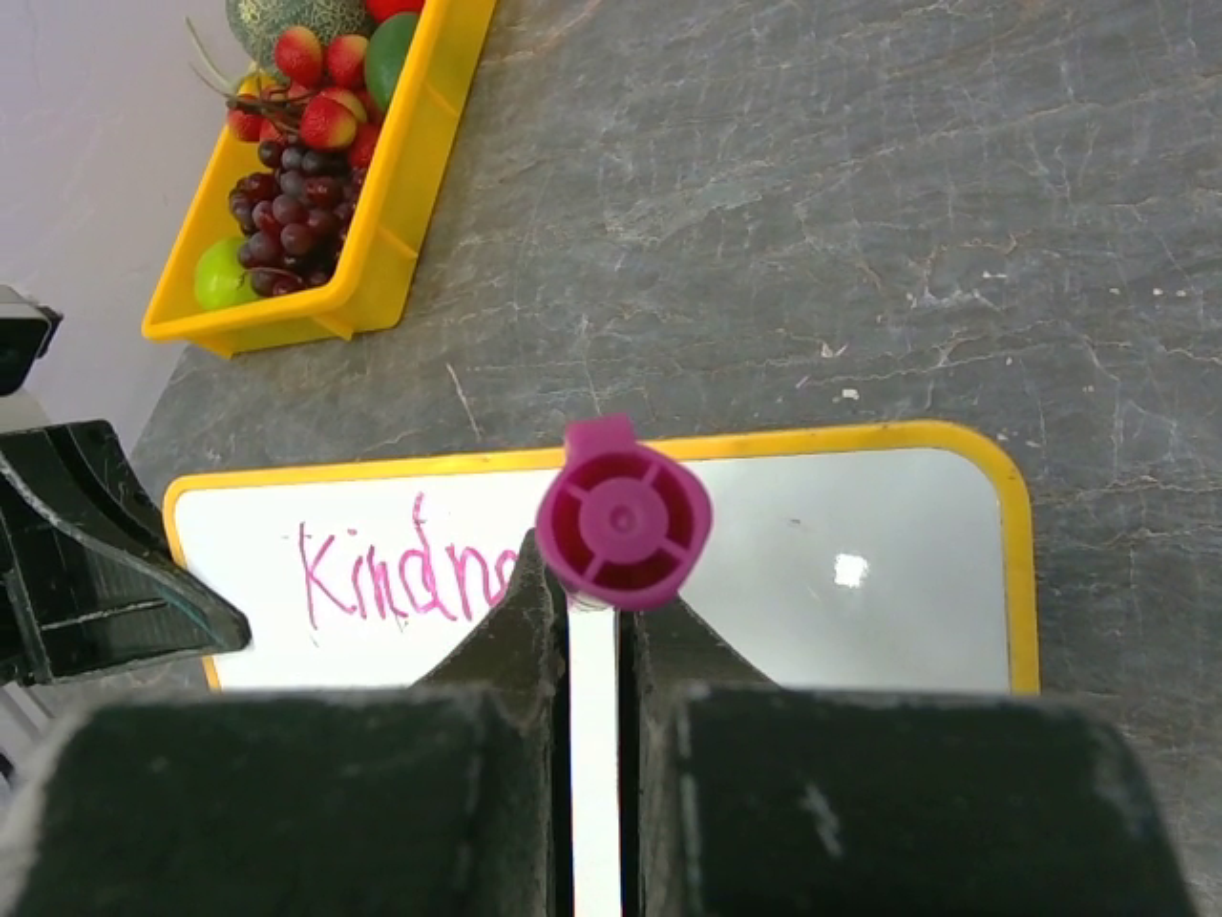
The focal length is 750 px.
What width must the gripper clear to close on the magenta end cap?
Around 18 millimeters.
Looking at this photo, is the word or the yellow fruit bin farther from where the picture was taken?
The yellow fruit bin.
